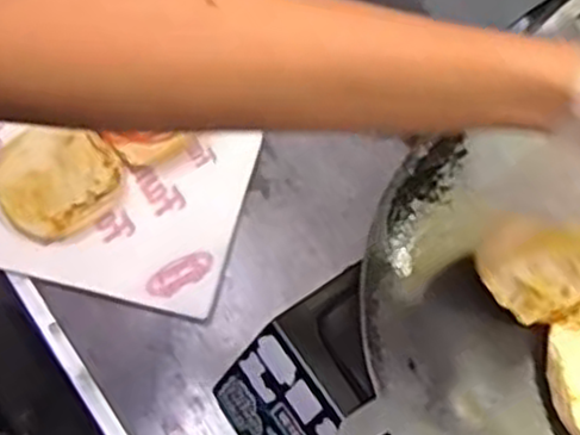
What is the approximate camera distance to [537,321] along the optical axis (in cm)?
51.2

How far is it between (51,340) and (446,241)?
31.6 centimetres

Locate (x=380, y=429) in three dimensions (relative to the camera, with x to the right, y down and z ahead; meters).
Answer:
(0.051, 0.119, 0.486)

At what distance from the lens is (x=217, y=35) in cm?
31.5

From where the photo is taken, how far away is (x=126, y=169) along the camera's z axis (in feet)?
2.253

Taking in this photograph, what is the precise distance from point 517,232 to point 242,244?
0.272m

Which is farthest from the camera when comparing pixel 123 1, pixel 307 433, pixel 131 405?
pixel 131 405

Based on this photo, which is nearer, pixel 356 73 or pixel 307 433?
pixel 356 73

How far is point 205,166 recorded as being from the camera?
70.8 centimetres

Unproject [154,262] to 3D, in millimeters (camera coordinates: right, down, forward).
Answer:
(-105, 35, 677)

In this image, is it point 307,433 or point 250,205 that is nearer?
point 307,433

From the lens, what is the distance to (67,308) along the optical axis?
2.195 feet

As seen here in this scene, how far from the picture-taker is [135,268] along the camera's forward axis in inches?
26.55

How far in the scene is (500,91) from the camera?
0.321 metres

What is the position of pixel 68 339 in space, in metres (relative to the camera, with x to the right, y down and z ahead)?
(-0.169, 0.093, 0.667)

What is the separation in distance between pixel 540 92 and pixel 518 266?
6.86 inches

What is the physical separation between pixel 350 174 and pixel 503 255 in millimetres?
251

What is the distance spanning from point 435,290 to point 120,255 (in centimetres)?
24.8

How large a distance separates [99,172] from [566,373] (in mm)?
378

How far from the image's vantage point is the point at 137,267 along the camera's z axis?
67.5 centimetres

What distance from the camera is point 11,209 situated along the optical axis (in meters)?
0.667

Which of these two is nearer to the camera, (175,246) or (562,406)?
(562,406)

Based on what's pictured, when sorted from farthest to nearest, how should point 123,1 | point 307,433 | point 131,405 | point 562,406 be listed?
point 131,405 > point 307,433 > point 562,406 > point 123,1
